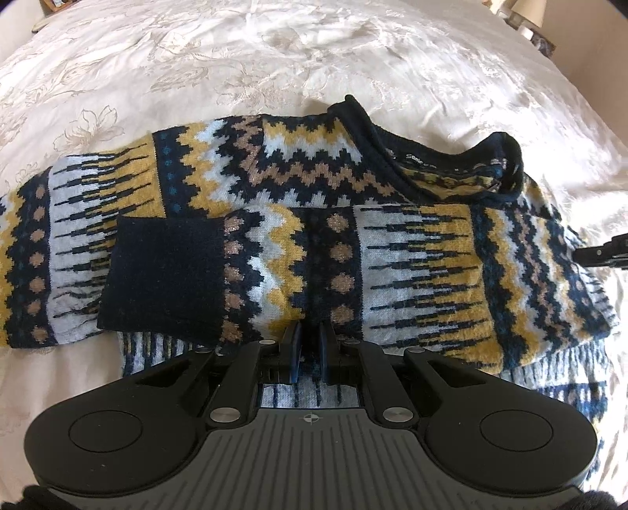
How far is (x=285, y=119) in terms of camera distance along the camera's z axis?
190mm

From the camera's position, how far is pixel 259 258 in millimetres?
140

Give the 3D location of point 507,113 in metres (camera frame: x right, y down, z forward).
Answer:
(0.264, -0.199, 0.287)

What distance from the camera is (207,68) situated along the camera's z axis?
0.21 metres

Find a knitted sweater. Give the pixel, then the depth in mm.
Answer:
[424, 251], 155 mm

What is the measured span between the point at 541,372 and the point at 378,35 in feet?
1.45

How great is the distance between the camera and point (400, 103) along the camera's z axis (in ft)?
0.77

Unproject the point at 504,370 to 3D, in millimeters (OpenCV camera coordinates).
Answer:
(112, 64, 134)

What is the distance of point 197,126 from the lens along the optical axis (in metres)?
0.17

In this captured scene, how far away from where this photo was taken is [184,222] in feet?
0.47

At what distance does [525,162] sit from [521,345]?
0.21 metres

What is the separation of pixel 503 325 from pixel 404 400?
12.5cm

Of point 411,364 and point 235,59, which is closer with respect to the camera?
point 411,364

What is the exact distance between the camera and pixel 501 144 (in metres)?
0.20

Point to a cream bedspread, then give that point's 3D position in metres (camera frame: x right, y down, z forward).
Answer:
(274, 59), at (-0.037, -0.202, 0.238)

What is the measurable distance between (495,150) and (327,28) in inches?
11.05

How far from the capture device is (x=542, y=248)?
0.18 meters

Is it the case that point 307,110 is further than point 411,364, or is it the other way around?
point 307,110

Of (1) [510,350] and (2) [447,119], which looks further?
(2) [447,119]
